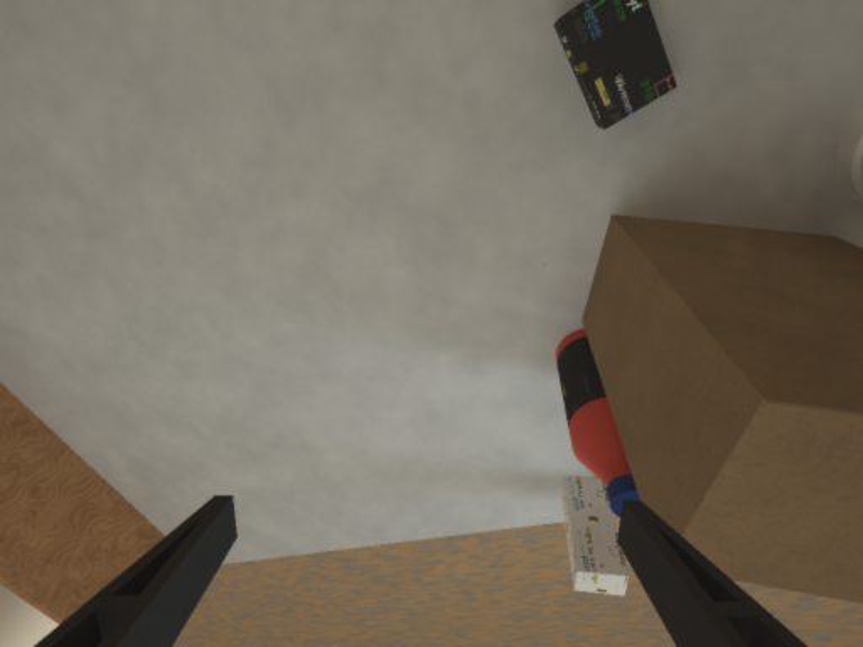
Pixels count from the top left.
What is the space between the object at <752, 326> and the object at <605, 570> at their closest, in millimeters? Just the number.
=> 212
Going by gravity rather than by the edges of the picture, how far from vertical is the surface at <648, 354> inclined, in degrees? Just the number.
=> 0
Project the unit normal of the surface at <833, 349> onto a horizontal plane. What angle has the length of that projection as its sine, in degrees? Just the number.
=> 90
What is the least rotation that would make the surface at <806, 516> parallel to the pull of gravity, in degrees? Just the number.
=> 90
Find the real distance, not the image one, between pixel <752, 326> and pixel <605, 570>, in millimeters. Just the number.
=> 330
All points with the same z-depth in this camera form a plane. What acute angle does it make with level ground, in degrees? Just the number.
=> 31
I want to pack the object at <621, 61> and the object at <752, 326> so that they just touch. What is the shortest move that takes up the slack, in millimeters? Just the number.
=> 72
